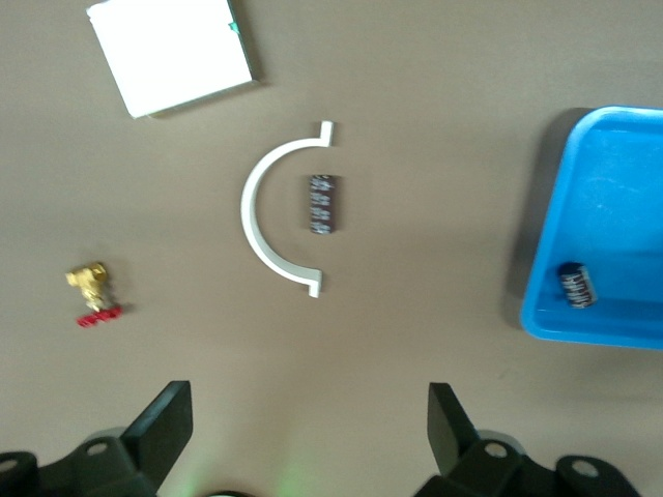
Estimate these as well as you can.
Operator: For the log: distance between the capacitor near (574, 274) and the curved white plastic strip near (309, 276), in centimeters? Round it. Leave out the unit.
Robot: 30
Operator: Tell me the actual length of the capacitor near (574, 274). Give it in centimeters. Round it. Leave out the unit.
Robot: 5
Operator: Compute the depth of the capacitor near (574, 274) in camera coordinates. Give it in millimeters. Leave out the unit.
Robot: 443
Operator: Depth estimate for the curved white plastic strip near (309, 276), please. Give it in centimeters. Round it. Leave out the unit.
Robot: 47
